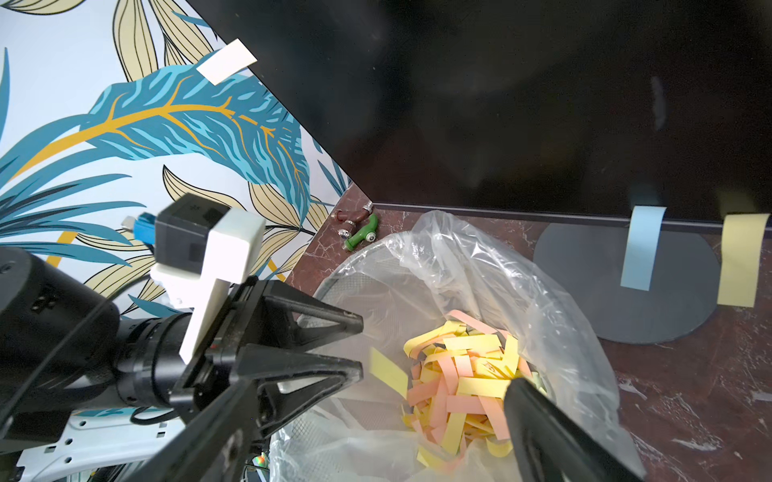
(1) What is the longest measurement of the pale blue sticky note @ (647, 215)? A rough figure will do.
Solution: 7 cm
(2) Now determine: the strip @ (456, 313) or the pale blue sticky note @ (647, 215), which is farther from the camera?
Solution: the strip
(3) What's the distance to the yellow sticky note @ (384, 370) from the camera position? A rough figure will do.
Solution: 35 cm
